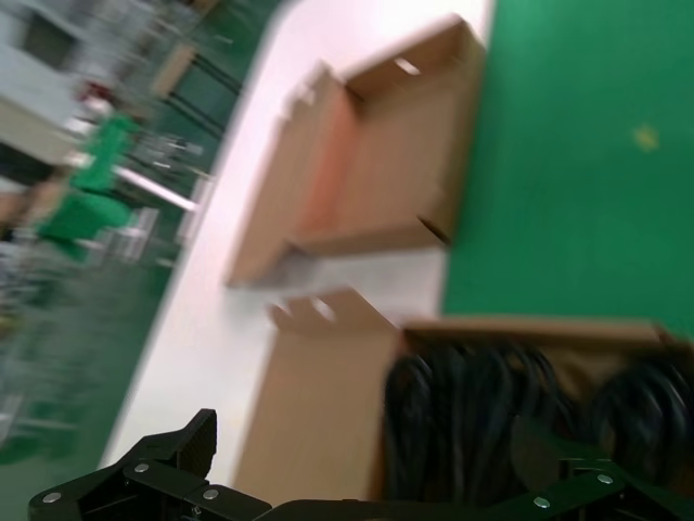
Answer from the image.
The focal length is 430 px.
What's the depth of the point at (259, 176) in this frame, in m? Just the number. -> 0.597
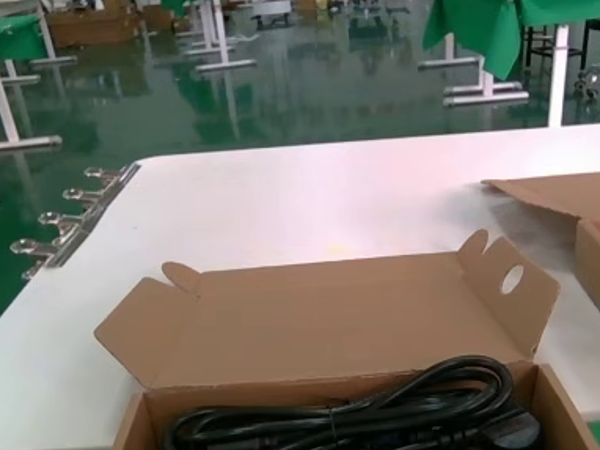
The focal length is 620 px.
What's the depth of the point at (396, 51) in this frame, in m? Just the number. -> 4.831
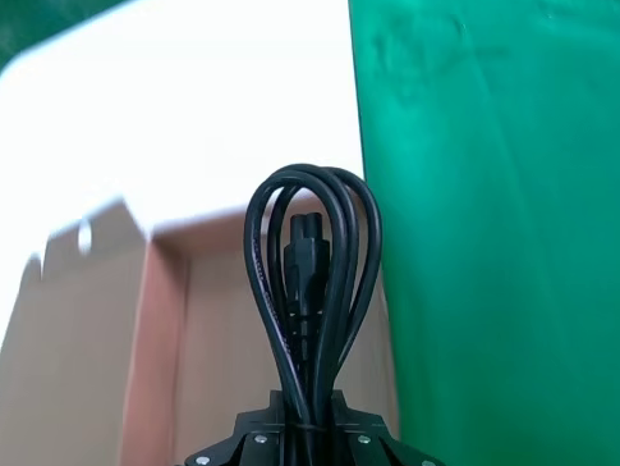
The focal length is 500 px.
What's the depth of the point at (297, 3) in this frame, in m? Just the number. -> 0.495
